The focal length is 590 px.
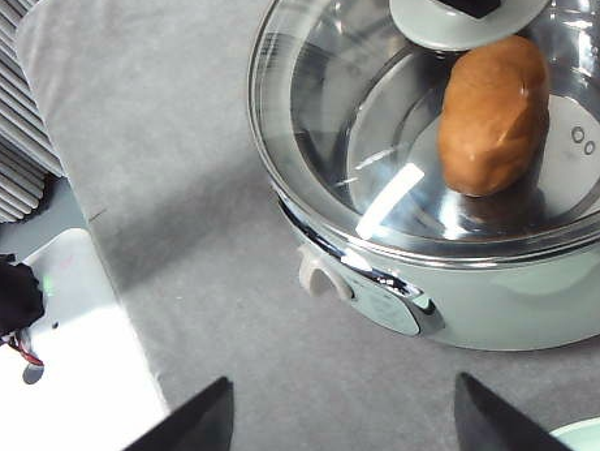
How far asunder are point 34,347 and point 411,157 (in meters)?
0.324

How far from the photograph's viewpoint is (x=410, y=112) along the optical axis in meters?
0.393

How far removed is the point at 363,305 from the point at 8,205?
1.504 m

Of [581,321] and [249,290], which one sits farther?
[249,290]

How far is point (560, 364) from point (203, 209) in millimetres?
286

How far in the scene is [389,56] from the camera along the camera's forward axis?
1.288 feet

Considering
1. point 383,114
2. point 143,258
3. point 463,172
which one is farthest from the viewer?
point 143,258

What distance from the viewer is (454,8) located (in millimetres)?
238

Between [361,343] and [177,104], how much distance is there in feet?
0.946

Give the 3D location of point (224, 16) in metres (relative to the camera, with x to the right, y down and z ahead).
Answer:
(-0.070, -0.196, 0.573)

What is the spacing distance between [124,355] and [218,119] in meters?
0.209

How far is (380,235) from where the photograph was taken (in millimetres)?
255

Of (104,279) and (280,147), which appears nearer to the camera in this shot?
(280,147)

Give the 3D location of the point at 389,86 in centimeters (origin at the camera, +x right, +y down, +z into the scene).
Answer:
(6.1, -9.3, 39.8)

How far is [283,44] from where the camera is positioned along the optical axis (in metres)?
0.335

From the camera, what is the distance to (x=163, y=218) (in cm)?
48.8

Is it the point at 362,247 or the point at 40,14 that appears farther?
the point at 40,14

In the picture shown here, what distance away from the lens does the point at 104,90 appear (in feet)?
1.927

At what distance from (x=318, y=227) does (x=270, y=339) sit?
0.150 m

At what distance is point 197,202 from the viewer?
0.482 m

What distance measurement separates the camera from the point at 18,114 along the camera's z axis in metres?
1.460

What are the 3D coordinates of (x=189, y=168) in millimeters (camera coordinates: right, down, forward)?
(-92, -47, 501)

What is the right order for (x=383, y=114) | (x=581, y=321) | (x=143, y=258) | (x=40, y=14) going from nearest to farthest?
(x=581, y=321), (x=383, y=114), (x=143, y=258), (x=40, y=14)
